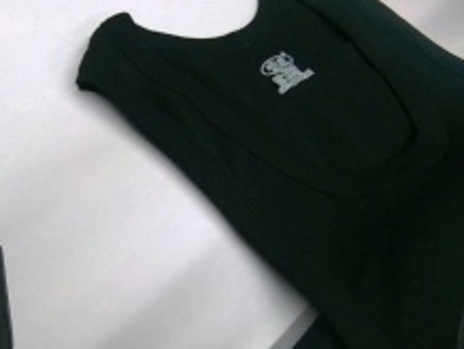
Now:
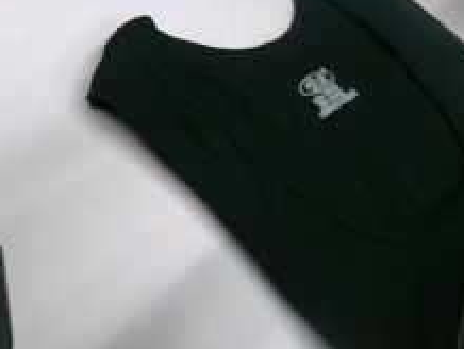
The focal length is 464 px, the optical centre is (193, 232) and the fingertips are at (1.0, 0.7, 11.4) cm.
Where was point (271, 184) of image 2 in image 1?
[234, 148]
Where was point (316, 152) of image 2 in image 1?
[275, 122]
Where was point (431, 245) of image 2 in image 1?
[374, 196]
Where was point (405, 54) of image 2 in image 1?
[357, 37]
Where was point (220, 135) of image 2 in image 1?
[190, 109]
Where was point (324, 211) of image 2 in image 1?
[281, 170]
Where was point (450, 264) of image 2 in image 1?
[390, 211]
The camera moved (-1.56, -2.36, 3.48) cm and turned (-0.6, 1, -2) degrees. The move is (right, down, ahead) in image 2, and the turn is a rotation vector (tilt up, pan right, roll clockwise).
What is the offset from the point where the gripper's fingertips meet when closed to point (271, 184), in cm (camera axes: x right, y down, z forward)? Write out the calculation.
In image 1: (234, 148)
Lens distortion: small
Corrected for the turn = (234, 148) rotated by (0.6, -1, 2) degrees = (229, 144)
Disparity in x = 229 - 271 = -42 px
Pixels from centre = 229 - 193 = 36 px
Depth = (focal length * move right - pixels from centre * move ahead) / disparity = (464 * (-1.56) - 36 * 3.48) / (-42) = (-723.84 - 125.28) / (-42) = -849.12 / (-42) = 20.2 cm
Right of the camera = (x - centre x) * depth / focal length = (271 - 193) * 20.2 / 464 = 3.4 cm
Down from the camera = (y - centre y) * depth / focal length = (184 - 232) * 20.2 / 464 = -2.1 cm
Offset = (right, down, depth) - fingertips = (3.4, -2.1, 20.2) - (1.0, 0.7, 11.4) = (2.4, -2.8, 8.8) cm
Between the fingers? no
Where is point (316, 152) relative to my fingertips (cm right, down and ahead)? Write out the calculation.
In image 1: (275, 122)
Lens distortion: small
Corrected for the turn = (275, 122) rotated by (0.6, -1, 2) degrees = (271, 120)
Disparity in x = 271 - 316 = -45 px
Pixels from centre = 271 - 193 = 78 px
Depth = (focal length * move right - pixels from centre * move ahead) / disparity = (464 * (-1.56) - 78 * 3.48) / (-45) = (-723.84 - 271.44) / (-45) = -995.28 / (-45) = 22.1 cm
Right of the camera = (x - centre x) * depth / focal length = (316 - 193) * 22.1 / 464 = 5.9 cm
Down from the camera = (y - centre y) * depth / focal length = (152 - 232) * 22.1 / 464 = -3.8 cm
Offset = (right, down, depth) - fingertips = (5.9, -3.8, 22.1) - (1.0, 0.7, 11.4) = (4.9, -4.5, 10.7) cm
Between the fingers? no
